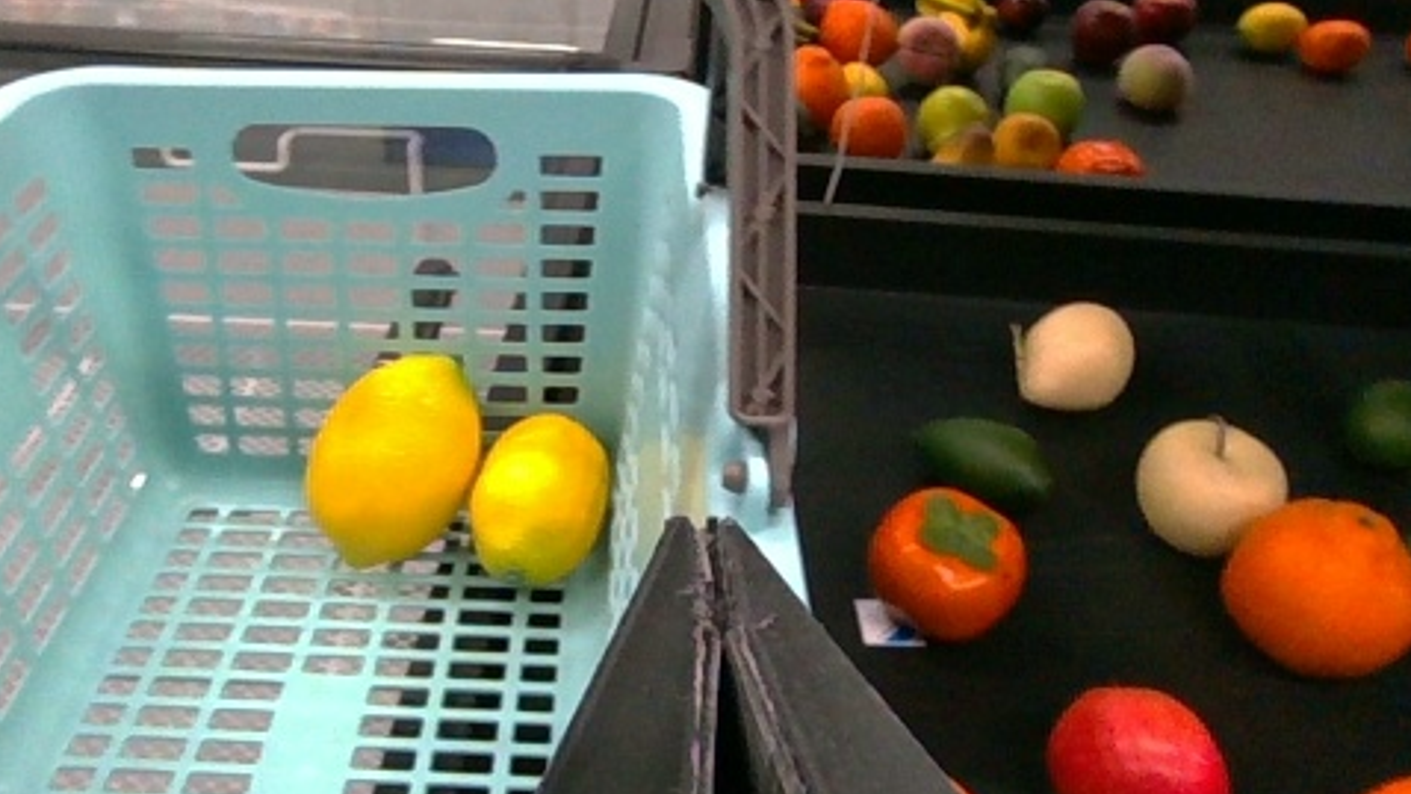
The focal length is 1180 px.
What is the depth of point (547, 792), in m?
0.07
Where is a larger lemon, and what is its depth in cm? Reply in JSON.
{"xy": [394, 458], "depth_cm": 46.0}
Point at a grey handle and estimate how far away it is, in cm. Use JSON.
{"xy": [760, 181], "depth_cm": 24.4}
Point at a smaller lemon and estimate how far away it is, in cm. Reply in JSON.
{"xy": [541, 497], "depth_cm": 45.8}
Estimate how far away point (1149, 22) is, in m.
1.55
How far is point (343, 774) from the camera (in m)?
0.41
